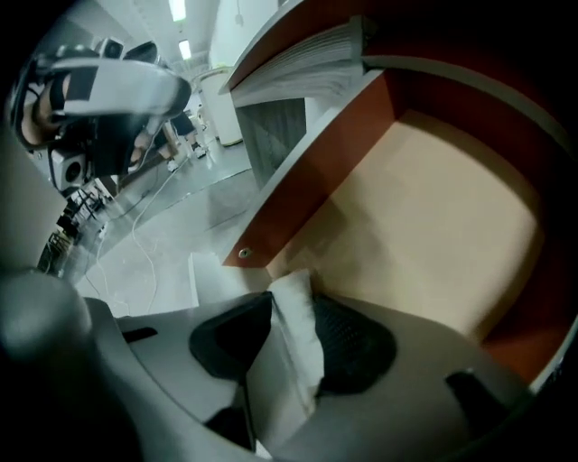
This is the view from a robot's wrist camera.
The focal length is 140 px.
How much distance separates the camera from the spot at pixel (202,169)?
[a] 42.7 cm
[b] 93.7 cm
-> b
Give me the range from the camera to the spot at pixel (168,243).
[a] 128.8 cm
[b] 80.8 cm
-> b
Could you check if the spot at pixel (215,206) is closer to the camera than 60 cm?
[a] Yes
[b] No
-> b
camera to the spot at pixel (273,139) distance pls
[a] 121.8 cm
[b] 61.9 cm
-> b
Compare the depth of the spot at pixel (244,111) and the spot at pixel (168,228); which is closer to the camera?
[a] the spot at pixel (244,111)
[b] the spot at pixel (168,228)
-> a
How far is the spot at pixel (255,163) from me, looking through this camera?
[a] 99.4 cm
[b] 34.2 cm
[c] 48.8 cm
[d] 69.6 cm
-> d
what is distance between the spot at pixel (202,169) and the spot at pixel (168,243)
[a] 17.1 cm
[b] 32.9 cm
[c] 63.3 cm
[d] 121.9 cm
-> c
